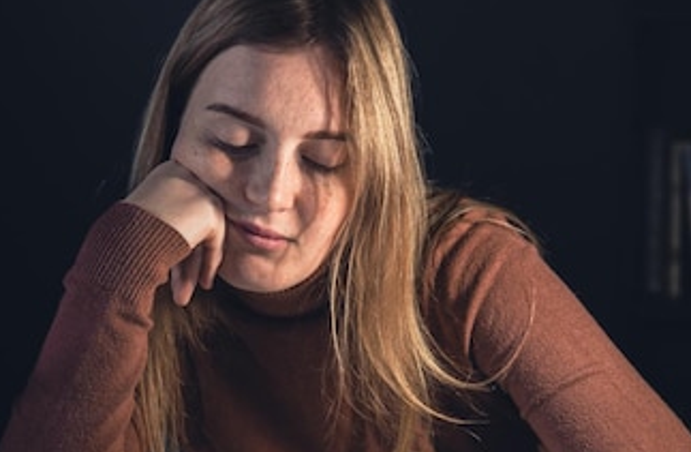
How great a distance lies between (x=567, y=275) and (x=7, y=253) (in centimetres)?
100

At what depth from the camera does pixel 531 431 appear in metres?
1.83

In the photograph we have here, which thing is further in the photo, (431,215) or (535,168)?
(535,168)

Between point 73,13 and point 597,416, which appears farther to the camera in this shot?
point 73,13

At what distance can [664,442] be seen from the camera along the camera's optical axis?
1591 millimetres

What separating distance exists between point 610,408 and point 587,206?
1.51 m

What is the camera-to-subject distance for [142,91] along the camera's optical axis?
3176 mm

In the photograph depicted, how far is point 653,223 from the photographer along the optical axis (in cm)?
295

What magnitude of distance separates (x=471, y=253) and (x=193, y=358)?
1.08ft

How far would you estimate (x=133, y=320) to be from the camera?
164 centimetres

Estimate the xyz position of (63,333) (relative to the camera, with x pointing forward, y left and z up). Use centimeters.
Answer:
(165, 26, -10)

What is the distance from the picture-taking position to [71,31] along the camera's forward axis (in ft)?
10.4

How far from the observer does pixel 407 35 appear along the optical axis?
313 cm

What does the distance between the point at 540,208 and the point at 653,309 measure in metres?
0.29

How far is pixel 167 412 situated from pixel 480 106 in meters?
1.41

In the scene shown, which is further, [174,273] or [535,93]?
[535,93]

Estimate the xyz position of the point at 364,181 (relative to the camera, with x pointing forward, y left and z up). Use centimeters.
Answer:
(168, -2, 4)

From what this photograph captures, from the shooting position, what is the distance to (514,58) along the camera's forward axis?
3.11 meters

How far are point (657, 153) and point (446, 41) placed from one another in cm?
43

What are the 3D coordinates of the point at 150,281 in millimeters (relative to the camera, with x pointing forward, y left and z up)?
(1640, 179, -51)

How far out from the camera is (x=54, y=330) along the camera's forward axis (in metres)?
1.66
